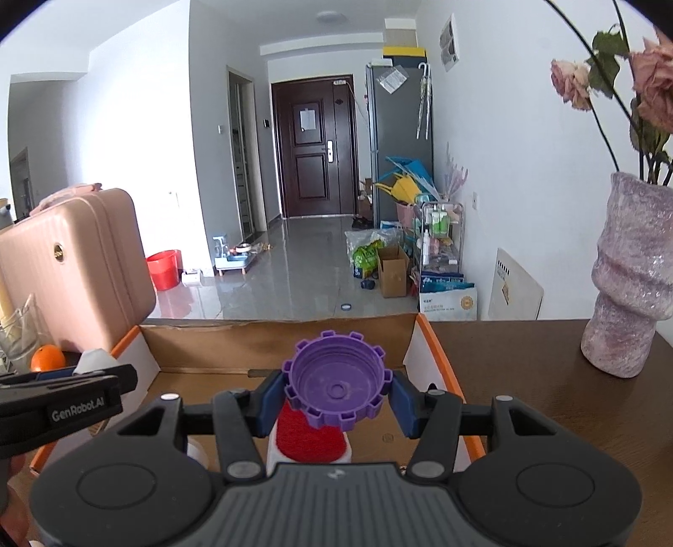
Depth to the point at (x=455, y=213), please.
Approximately 164.7 centimetres.
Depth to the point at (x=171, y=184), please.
Approximately 231.9 centimetres.
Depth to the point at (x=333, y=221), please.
Approximately 419.4 centimetres.
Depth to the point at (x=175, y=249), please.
Approximately 261.9 centimetres.
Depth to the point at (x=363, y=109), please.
Approximately 375.1 centimetres.
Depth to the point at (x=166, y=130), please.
Approximately 208.2 centimetres.
